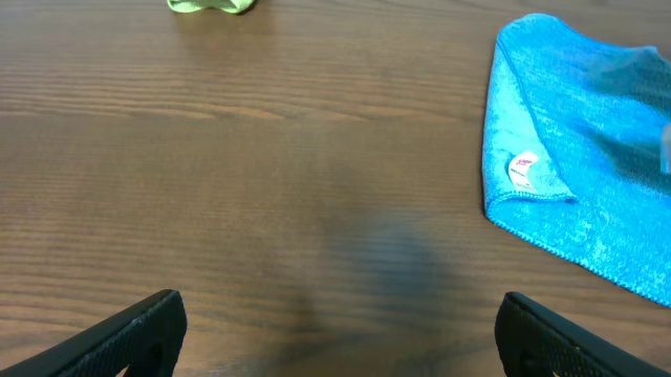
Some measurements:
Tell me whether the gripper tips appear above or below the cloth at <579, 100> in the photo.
Below
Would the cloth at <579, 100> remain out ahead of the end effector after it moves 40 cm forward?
No
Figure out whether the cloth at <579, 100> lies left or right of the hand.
Right
